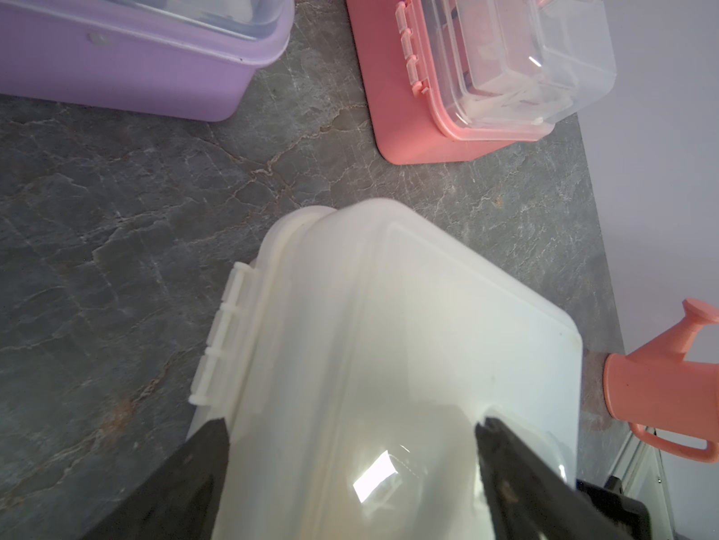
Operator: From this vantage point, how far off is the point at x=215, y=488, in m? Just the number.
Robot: 0.084
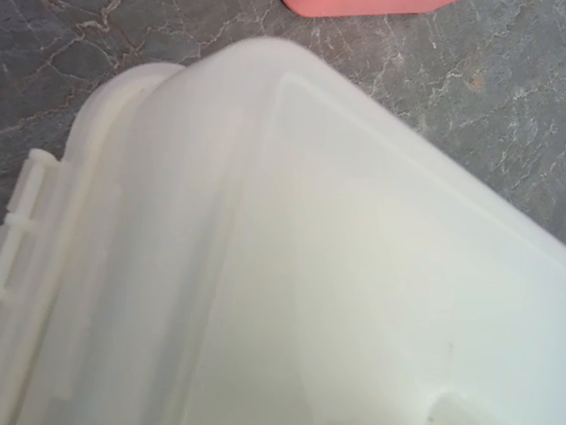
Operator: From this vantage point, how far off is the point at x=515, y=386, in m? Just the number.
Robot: 0.144
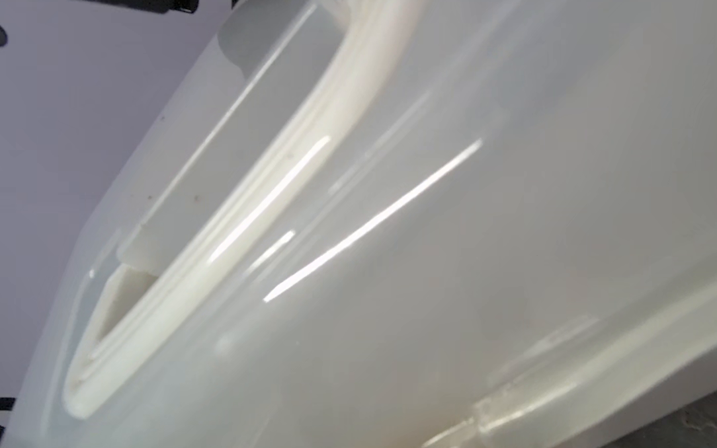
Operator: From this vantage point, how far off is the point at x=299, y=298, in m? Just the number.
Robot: 0.076
